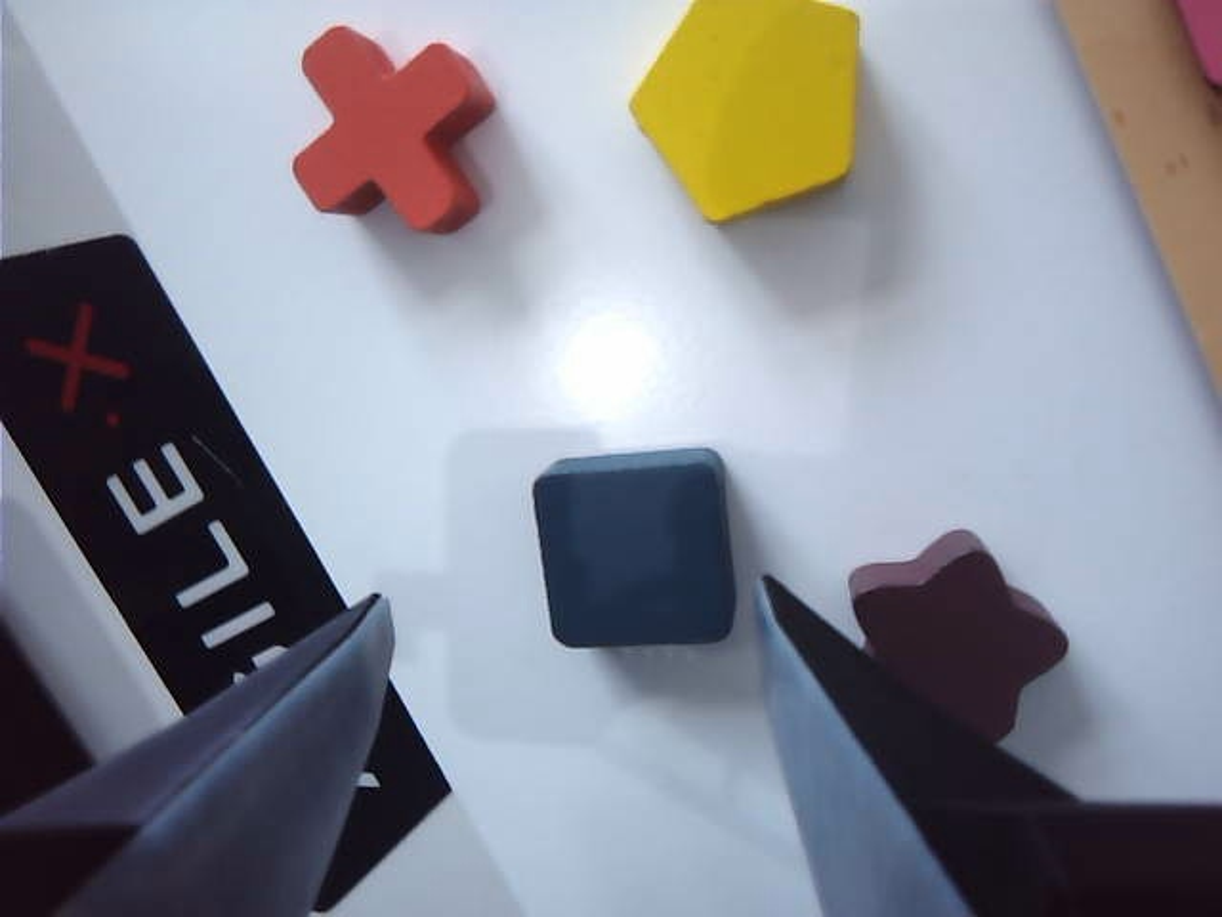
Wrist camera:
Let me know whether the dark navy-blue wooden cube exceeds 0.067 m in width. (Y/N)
N
